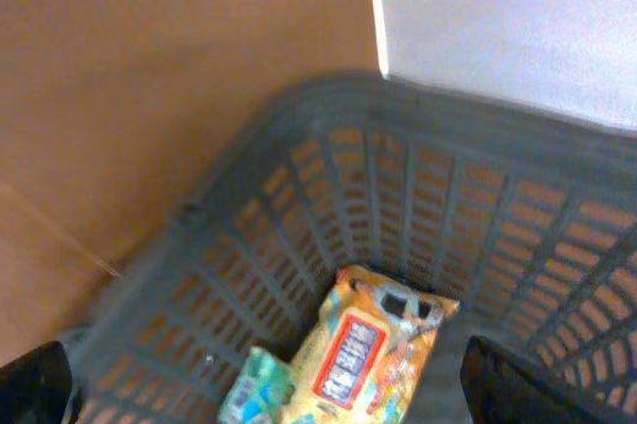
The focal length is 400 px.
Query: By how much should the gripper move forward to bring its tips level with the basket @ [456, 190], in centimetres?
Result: Estimated 19.5 centimetres.
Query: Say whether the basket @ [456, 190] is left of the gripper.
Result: No.
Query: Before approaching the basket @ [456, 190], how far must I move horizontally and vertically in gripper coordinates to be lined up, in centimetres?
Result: It's 13.5 centimetres right and 3.3 centimetres down in the gripper's frame.
